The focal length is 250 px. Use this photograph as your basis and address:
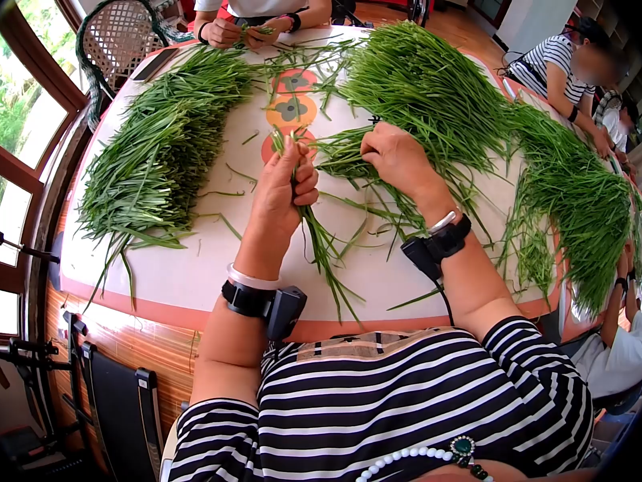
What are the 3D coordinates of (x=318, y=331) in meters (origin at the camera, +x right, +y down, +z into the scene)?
(-0.003, 0.129, 0.333)

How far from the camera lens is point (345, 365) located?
0.235 m

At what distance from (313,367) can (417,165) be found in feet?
0.895

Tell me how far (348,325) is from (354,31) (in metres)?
0.740

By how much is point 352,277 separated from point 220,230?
0.709 feet

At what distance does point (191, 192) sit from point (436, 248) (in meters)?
0.385

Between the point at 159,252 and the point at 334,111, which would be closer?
the point at 159,252

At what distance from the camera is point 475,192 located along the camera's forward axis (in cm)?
38.7

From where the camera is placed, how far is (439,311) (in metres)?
0.337

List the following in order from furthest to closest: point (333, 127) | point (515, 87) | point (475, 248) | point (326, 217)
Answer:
point (515, 87), point (333, 127), point (326, 217), point (475, 248)

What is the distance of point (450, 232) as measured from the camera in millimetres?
290

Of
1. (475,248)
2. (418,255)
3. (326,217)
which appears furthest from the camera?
(326,217)

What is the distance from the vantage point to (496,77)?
76.3 cm

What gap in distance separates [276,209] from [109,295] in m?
0.373

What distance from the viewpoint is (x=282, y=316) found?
0.911 ft

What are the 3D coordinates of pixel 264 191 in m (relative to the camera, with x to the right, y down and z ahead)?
(-0.066, -0.057, 0.278)

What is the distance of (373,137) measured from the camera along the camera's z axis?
0.329 m

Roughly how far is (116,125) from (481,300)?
2.785 feet

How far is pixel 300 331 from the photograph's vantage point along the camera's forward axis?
1.101 feet

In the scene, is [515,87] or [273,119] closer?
[273,119]

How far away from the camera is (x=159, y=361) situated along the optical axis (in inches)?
36.11

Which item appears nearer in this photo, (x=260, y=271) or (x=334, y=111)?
(x=260, y=271)

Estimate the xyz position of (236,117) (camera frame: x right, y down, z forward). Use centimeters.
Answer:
(-16.2, -23.8, 41.2)
